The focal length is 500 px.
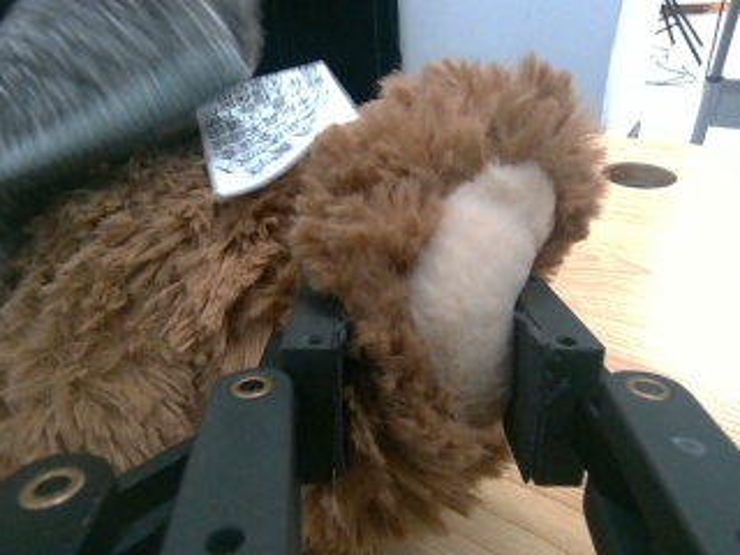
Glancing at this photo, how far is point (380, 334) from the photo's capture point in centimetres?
8.3

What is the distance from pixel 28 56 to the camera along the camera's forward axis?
13.1 centimetres

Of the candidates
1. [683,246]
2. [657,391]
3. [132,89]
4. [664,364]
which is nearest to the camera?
[657,391]

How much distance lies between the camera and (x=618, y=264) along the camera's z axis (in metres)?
0.261

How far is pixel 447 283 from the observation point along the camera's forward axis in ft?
0.275

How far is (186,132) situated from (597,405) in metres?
0.131

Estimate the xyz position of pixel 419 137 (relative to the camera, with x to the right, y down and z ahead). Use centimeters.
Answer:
(0.9, -2.4, 8.7)

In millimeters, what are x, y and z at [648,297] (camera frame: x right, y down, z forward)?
(132, 9, 236)

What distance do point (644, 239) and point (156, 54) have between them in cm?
26.2

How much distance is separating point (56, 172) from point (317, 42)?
162.8 cm

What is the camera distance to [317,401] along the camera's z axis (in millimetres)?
77

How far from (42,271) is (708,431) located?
0.151 m

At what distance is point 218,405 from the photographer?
0.066m

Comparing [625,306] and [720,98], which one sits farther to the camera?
[720,98]

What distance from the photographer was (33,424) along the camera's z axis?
0.366 ft

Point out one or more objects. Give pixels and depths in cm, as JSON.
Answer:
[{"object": "white printed tag", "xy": [274, 123], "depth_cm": 14.2}]

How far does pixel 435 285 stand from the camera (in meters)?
0.084

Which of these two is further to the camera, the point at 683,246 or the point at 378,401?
the point at 683,246
